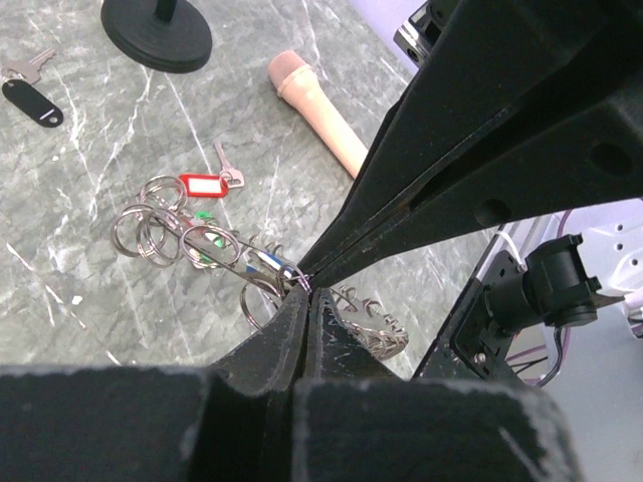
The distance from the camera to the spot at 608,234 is 401 mm.
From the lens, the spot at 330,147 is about 507 mm away.
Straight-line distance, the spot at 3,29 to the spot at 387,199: 426 mm.
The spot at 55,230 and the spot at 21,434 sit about 350 mm from each other.
